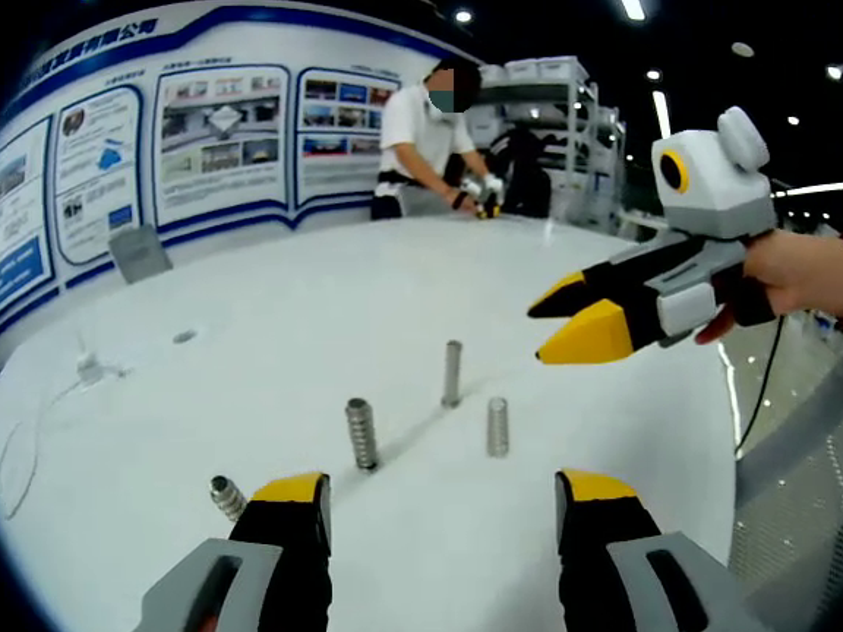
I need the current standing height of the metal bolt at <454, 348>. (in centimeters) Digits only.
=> 5.6
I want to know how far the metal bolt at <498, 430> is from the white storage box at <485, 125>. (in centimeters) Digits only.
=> 273.2
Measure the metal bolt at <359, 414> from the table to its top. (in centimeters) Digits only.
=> 5.8
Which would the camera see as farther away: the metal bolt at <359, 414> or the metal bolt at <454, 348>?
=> metal bolt at <454, 348>
